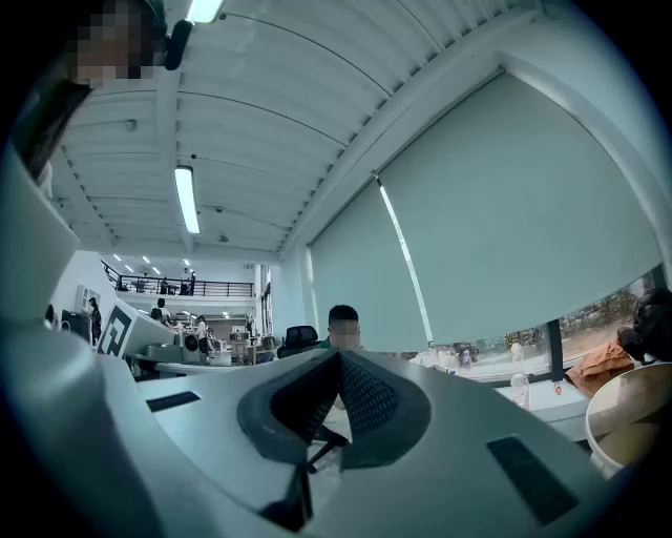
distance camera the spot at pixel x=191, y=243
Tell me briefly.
About 230 centimeters from the camera.
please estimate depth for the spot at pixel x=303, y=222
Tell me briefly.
Somewhere near 247 centimeters.
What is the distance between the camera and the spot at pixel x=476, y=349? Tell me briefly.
Its depth is about 106 centimeters.
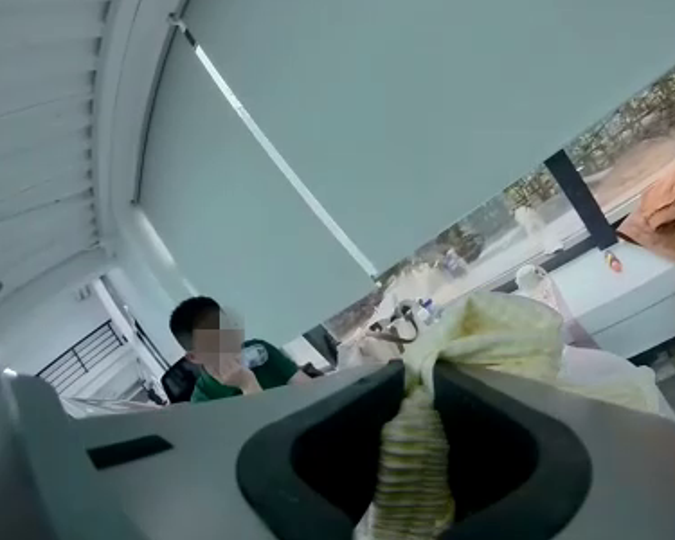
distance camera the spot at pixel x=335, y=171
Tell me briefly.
About 104 centimeters from the camera.
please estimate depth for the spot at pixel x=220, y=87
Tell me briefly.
Somewhere near 118 centimeters.
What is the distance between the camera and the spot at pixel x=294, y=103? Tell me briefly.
Its depth is about 100 centimeters.
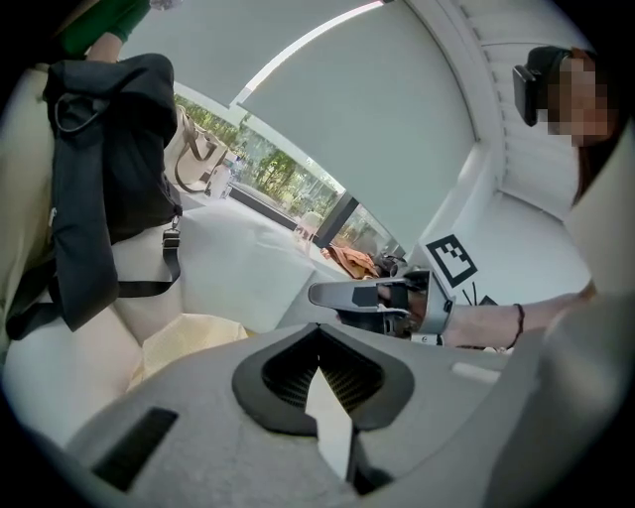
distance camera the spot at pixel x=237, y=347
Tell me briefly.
About 7 centimeters from the camera.
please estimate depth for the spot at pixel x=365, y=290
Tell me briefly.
Somewhere near 15 centimeters.
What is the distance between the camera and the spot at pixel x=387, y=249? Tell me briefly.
Its depth is about 165 centimeters.
